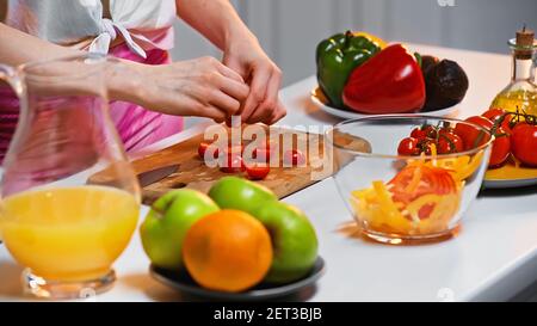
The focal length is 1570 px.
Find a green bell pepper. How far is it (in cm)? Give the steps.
Position in the image: (341, 62)
Edges: (323, 92), (357, 36)
Apparent size = √((357 − 323)² + (92 − 36)²) = 66 px
True size ≈ 9.0 cm
Depth = focal length × true size ÷ apparent size = 1570 × 9.0 ÷ 66 = 214.1 cm
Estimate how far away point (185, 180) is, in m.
1.813
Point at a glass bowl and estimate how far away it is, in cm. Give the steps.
Position in the image: (406, 178)
Edges: (334, 165), (479, 190)
Apparent size = √((479 − 334)² + (190 − 165)²) = 147 px
True size ≈ 15.0 cm
Depth = focal length × true size ÷ apparent size = 1570 × 15.0 ÷ 147 = 160.2 cm
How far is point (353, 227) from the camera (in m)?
1.674
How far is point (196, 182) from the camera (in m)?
1.809
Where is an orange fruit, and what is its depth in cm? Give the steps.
Position in the image: (228, 251)
Edges: (183, 251), (271, 251)
Apparent size = 271 − 183 = 88 px
True size ≈ 7.9 cm
Depth = focal length × true size ÷ apparent size = 1570 × 7.9 ÷ 88 = 140.9 cm
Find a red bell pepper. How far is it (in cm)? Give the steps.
Position in the image: (387, 84)
Edges: (344, 98), (420, 72)
Apparent size = √((420 − 344)² + (98 − 72)²) = 80 px
True size ≈ 10.8 cm
Depth = focal length × true size ÷ apparent size = 1570 × 10.8 ÷ 80 = 211.9 cm
